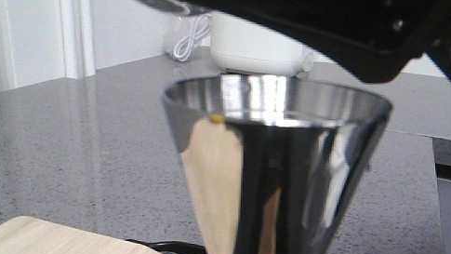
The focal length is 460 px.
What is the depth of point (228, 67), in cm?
94.4
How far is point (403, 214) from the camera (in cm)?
43.0
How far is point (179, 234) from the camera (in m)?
0.363
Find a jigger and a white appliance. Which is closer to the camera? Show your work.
Jigger: pixel (274, 147), depth ≈ 7.2 cm
White appliance: pixel (244, 46), depth ≈ 91.4 cm
Comparison: 7.2 < 91.4
Closer to the camera: jigger
